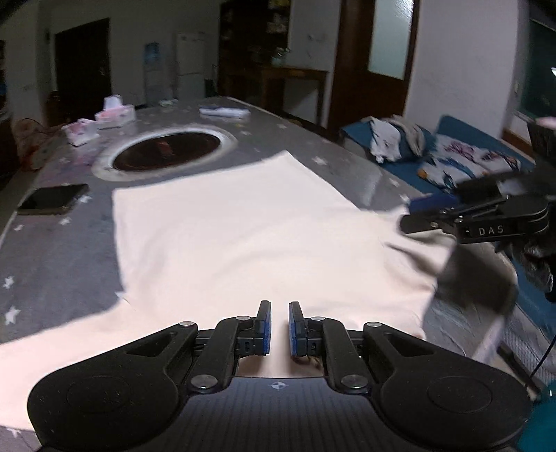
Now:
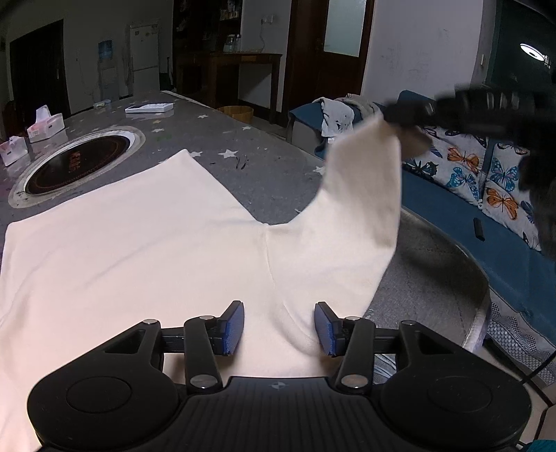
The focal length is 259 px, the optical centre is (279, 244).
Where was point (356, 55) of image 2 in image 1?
[400, 77]
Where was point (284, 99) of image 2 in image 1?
[329, 115]
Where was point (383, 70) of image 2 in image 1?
[425, 94]
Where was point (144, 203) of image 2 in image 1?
[266, 189]
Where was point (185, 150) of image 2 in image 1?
[286, 151]
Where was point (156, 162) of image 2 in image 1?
[258, 158]
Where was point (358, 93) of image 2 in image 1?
[401, 114]
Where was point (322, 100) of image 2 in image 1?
[371, 119]
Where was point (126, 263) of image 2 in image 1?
[268, 230]
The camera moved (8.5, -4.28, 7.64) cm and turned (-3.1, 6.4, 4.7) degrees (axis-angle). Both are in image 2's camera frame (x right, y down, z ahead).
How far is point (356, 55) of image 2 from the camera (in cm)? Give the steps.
In image 1: (400, 77)
Lens distortion: too large to triangulate
Estimated depth: about 174.0 cm
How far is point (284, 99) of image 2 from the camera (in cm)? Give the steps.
In image 1: (329, 115)
Lens distortion: too large to triangulate
Estimated depth: about 230.8 cm
